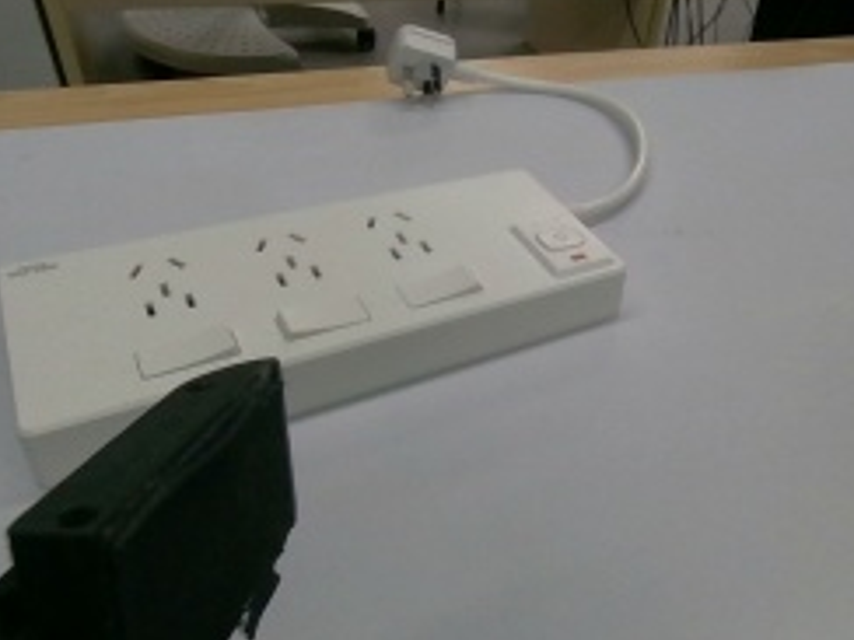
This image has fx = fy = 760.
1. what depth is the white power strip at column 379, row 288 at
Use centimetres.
27.7 cm
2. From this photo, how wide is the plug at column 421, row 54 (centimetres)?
3.8 cm
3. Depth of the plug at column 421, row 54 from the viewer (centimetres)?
43.4 cm
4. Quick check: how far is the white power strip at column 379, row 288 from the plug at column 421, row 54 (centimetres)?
21.5 cm
